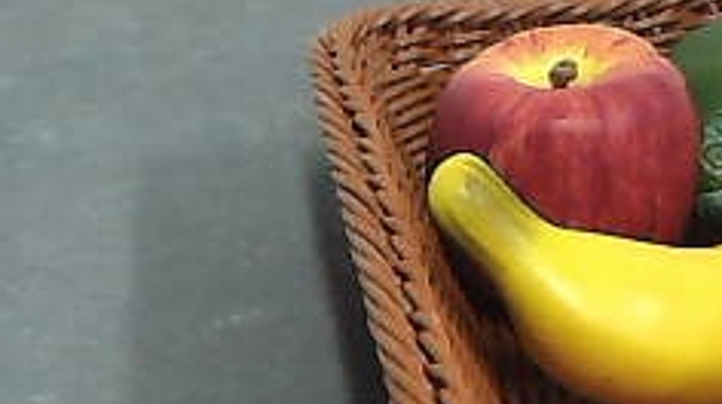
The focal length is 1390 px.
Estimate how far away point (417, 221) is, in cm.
33.3
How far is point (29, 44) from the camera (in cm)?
60.8
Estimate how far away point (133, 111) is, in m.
0.54
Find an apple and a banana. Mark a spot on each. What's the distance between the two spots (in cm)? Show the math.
Apple: at (579, 111), depth ~ 33.6 cm
Banana: at (656, 332), depth ~ 30.0 cm
Offset across the image ~ 5.5 cm
Depth offset = 33.6 - 30.0 = 3.6 cm
Total distance = sqrt(offset across the image**2 + depth offset**2) = sqrt(5.5**2 + 3.6**2) = 6.6 cm
